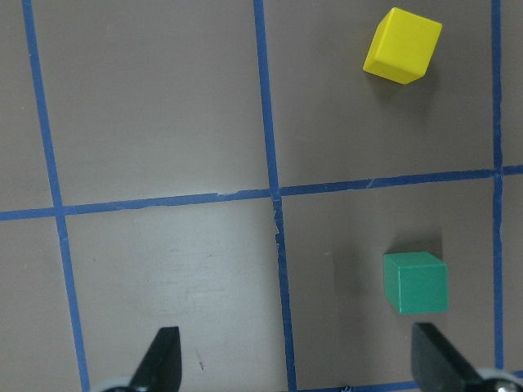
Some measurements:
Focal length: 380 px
I want to know the distance between the gripper fingertips and the green cube near [416, 282].
The fingertips are 25.2 centimeters from the green cube near [416, 282].
